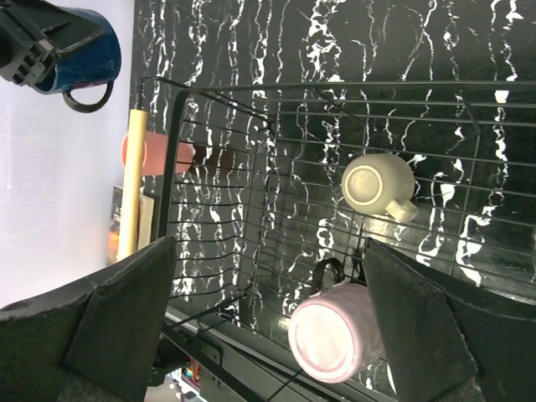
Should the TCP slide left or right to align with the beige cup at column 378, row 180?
right
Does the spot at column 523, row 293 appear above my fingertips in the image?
no
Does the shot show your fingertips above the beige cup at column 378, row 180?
no
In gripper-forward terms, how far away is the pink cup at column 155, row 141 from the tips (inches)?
13.6 inches
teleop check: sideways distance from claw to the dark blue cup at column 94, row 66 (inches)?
left: 7.7 inches
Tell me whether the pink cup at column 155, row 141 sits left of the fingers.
yes
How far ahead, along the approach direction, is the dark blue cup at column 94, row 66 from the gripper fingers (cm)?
27.3 centimetres
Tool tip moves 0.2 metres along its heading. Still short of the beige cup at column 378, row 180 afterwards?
no
